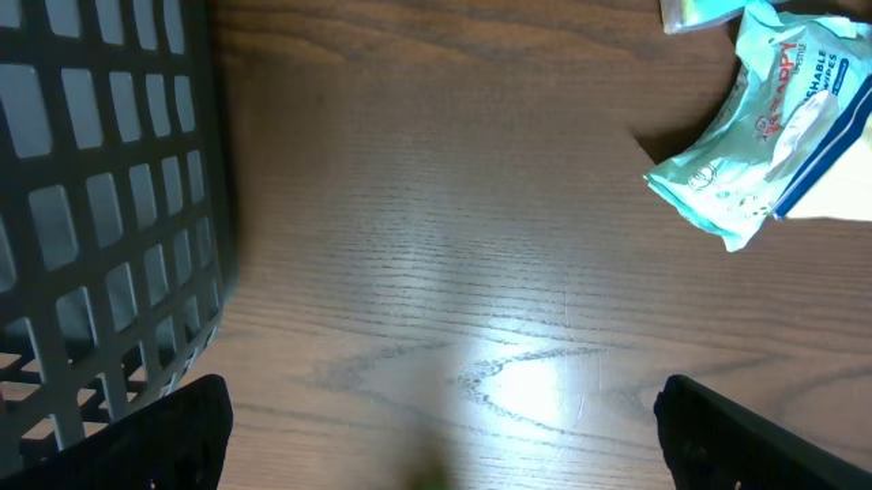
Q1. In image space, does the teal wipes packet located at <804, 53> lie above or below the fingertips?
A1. In the picture, the teal wipes packet located at <804, 53> is above the fingertips.

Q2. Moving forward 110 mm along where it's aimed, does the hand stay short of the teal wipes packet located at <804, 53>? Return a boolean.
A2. true

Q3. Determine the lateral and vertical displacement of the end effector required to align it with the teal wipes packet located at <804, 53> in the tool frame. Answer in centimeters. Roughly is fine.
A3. Shift 16 cm right and 6 cm up.

